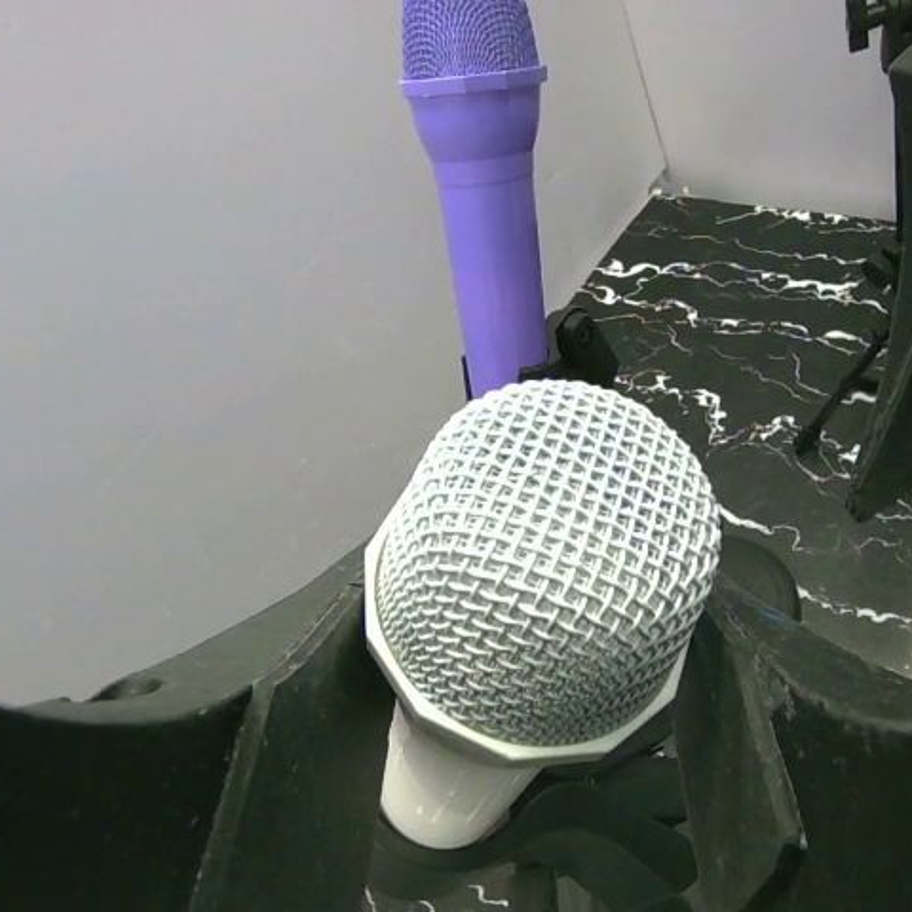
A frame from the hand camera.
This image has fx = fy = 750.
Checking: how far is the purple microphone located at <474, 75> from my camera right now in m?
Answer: around 0.234 meters
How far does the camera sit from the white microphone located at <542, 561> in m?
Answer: around 0.095 meters
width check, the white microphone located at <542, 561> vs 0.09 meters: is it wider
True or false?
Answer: false
